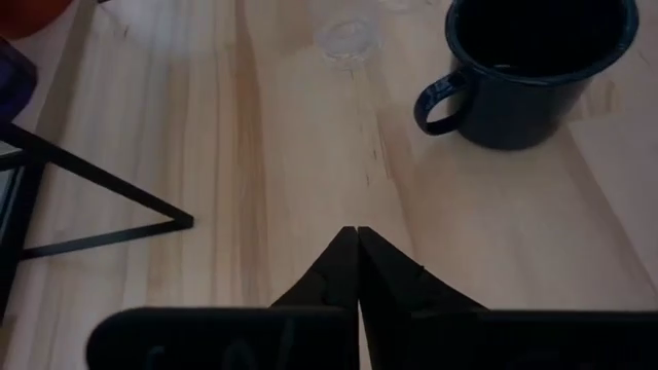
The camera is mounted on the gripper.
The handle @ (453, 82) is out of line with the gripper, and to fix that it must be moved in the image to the left.
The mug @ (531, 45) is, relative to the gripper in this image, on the right.
